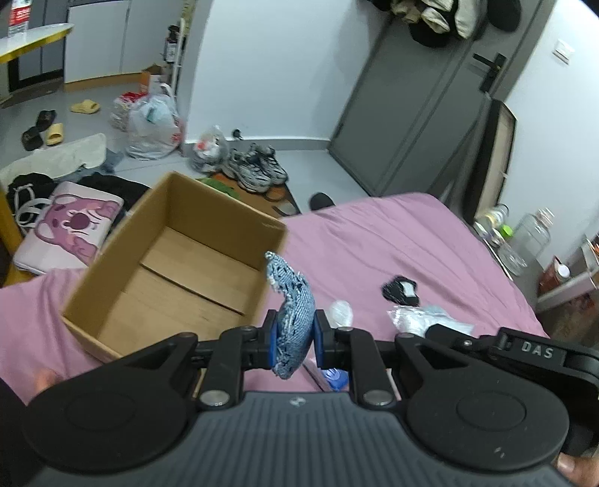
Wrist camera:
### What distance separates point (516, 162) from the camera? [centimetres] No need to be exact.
Its depth is about 83 cm.

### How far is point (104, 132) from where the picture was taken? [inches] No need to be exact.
Around 45 in.

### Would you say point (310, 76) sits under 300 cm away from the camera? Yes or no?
Yes

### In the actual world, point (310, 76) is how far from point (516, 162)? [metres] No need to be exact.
1.05 m or so.

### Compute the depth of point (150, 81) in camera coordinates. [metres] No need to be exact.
1.19 m, roughly.

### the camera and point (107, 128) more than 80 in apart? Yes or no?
No

